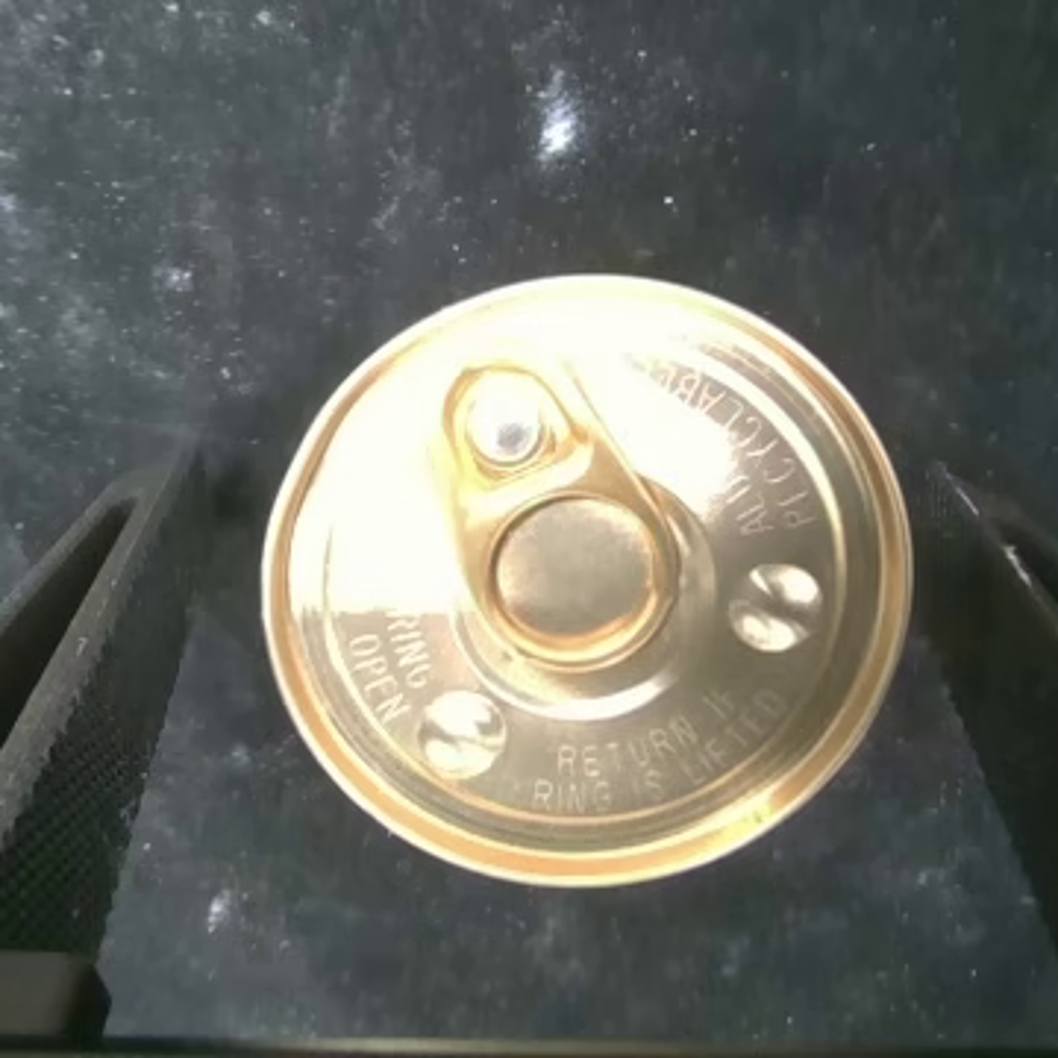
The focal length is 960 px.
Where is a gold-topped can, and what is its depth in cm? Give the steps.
Position in the image: (586, 559)
Edge pixels: (265, 580), (909, 580)
Apparent span = 909 - 265 = 644 px
Physical span ≈ 6.5 cm
Depth = focal length · physical span / apparent span = 960 · 6.5 / 644 = 9.7 cm
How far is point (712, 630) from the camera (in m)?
0.097
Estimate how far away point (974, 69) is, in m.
0.112
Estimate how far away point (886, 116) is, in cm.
11.4
